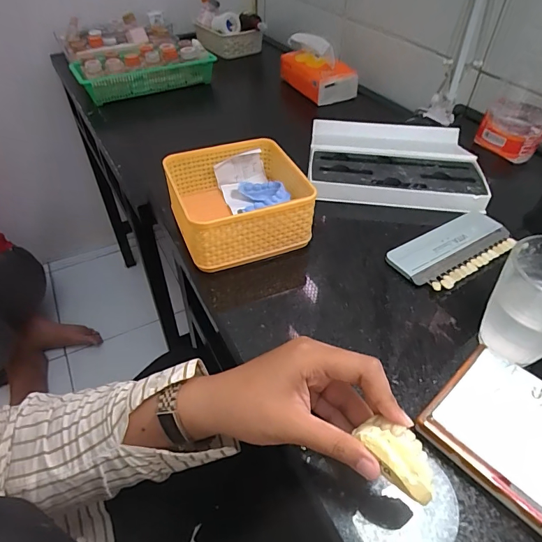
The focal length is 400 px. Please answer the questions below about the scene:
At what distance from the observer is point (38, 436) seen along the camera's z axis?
306mm

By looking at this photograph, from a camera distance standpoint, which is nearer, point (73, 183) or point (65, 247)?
point (73, 183)

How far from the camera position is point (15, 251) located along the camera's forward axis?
1119mm

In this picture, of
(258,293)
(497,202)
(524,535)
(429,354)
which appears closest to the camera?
(524,535)

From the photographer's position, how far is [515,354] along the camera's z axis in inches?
12.10

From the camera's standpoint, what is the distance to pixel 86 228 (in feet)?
4.576

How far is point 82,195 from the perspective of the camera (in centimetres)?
130.9

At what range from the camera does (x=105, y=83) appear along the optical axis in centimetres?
81.1

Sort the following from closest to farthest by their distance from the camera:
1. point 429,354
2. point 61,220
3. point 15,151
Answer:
point 429,354 → point 15,151 → point 61,220

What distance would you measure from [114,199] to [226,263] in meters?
1.048

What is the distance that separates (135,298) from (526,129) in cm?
133.2

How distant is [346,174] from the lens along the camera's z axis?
0.484 meters

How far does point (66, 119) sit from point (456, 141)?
3.318ft

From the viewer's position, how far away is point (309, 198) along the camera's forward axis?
0.377 metres

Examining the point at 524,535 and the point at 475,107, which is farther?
the point at 475,107

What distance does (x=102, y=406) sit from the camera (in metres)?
0.297

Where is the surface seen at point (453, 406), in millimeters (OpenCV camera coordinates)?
(128, 95, 277)

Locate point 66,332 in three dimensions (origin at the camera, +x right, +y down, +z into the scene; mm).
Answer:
(-617, 187, 1196)

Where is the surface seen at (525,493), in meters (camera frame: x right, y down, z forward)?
(0.155, 0.135, 0.240)

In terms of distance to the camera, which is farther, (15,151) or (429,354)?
(15,151)

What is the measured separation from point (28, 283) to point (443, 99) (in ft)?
3.599

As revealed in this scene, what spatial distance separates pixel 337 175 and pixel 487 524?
14.41 inches

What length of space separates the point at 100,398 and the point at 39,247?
4.300ft
